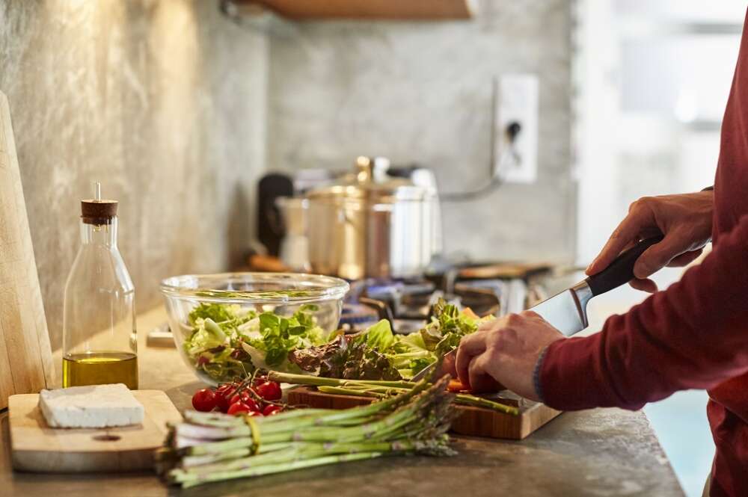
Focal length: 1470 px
longest dimension the salad greens in bowl @ 250,319
About 0.20 metres.
The glass oil bottle length?
About 0.23 metres.
i wonder if the chef's knife @ 579,297 is wider than 0.02 metres
Write 1 for yes and 0 for no.
1
I'm curious how wide the glass oil bottle is.
I'd estimate 0.08 metres.
The bunch of asparagus @ 307,437 vs the glass oil bottle, which is nearer the lens?
Looks like the bunch of asparagus.
What's the range from the camera to the pot lid?
Roughly 2.44 metres.
What is the longest measurement of the bunch of asparagus @ 307,437?
My estimate is 0.28 metres.
